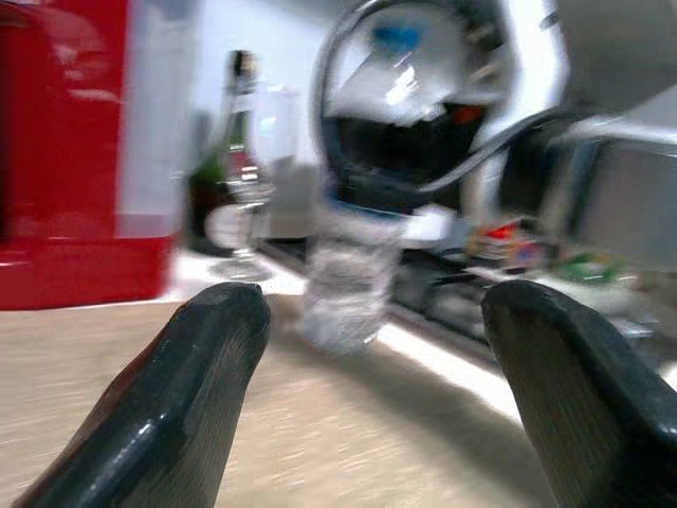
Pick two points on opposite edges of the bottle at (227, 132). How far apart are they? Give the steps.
Physical span ≈ 22.0 cm
Edge pixels: (207, 254), (241, 51)
Span in pixels = √((241 - 207)² + (254 - 51)²) = 206 px
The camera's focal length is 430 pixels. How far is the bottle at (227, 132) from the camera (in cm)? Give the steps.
Distance = focal length · physical span / span in pixels = 430 · 22.0 / 206 = 45.9 cm
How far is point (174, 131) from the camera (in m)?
0.326
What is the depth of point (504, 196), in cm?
19.7
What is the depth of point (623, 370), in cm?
6.0
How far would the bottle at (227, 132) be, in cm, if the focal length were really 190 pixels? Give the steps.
Distance = focal length · physical span / span in pixels = 190 · 22.0 / 206 = 20.3 cm
